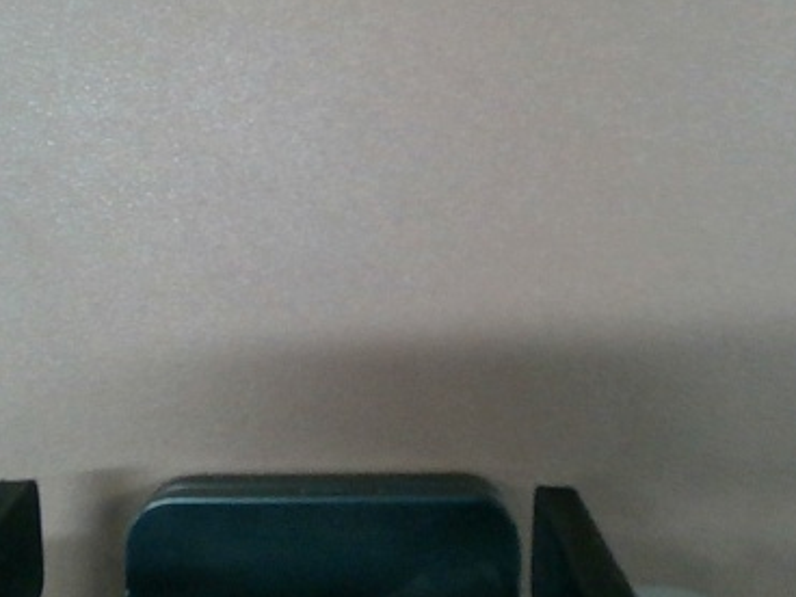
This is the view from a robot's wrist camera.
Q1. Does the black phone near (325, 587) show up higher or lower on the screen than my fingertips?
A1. lower

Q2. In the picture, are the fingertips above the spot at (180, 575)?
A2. yes

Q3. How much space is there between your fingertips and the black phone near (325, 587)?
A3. 0.017 m

